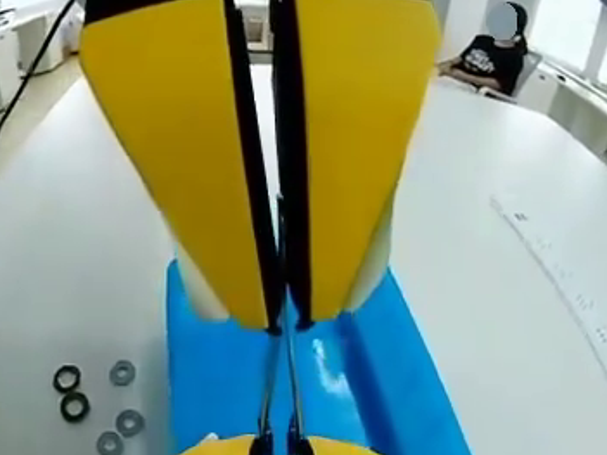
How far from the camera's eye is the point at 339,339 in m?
0.220

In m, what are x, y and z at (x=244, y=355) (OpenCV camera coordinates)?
(-0.034, 0.074, 0.202)

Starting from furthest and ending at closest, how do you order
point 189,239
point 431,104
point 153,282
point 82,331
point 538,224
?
1. point 431,104
2. point 538,224
3. point 153,282
4. point 82,331
5. point 189,239

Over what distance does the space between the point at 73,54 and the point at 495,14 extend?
169.47 inches

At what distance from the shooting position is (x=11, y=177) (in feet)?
1.039

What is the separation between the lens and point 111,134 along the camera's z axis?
400 mm

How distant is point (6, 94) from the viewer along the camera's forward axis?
2.240 meters

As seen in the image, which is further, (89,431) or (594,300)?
(594,300)

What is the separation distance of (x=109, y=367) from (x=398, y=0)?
22.0 centimetres

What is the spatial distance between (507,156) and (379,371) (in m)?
0.468

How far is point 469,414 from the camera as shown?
0.190 metres

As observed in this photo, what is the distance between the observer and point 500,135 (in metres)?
0.585

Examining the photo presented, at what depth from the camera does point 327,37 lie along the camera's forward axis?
44 mm

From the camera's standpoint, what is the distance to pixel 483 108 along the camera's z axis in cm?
70.8

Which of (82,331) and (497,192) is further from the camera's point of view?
(497,192)

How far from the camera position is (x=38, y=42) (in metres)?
2.664

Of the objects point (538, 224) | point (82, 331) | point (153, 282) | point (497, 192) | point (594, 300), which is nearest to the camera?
point (82, 331)

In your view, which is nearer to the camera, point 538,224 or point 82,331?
point 82,331

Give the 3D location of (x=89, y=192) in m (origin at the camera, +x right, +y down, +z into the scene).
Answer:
(-0.203, -0.038, 0.306)

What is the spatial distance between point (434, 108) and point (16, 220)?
2.136 ft

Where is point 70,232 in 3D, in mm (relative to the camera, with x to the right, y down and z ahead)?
(-195, -1, 262)

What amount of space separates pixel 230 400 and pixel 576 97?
10.718 ft

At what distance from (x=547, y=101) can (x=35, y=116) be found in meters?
3.896
